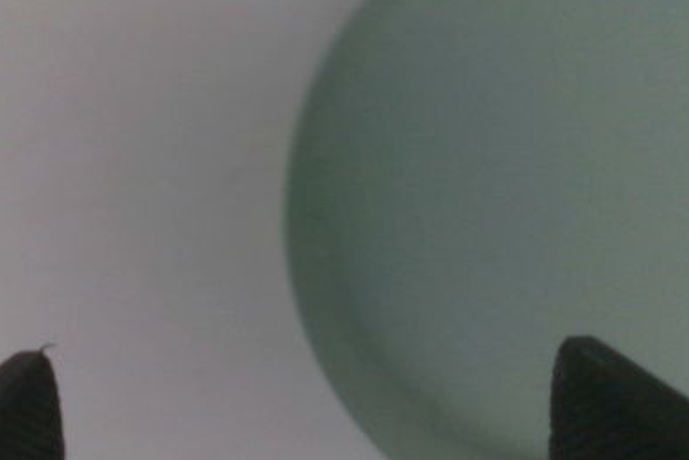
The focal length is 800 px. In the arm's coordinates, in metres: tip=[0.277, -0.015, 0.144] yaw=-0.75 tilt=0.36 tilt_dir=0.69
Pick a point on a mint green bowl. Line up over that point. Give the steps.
Mint green bowl: at (568, 172)
Where the gripper would land: (278, 284)
Gap right in the image ≈ 0.089 m
Gap up in the image ≈ 0.029 m
Image right, in the arm's axes = (cos(yaw), sin(yaw)) = (cos(-0.75), sin(-0.75)) = (0.732, -0.682)
Image up, in the arm's axes = (-sin(yaw), cos(yaw)) = (0.682, 0.732)
Move = gap right × image right + gap up × image up = 0.089 × (0.732, -0.682) + 0.029 × (0.682, 0.732) = (0.085, -0.039) m
Goal = tip + move = (0.277, -0.015) + (0.085, -0.039) = (0.362, -0.054) m
Length of the move = √(0.085² + (-0.039)²) = 0.094 m
Lined up before the move (within 0.02 m)? 0.094 ≥ 0.02, so no
